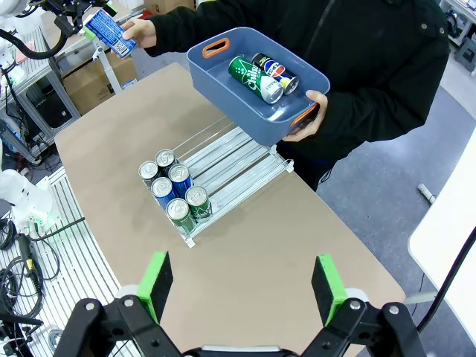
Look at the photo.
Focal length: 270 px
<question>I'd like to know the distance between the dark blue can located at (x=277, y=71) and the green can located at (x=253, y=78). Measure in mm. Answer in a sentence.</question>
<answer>The actual distance between the dark blue can located at (x=277, y=71) and the green can located at (x=253, y=78) is close to 59 mm.</answer>
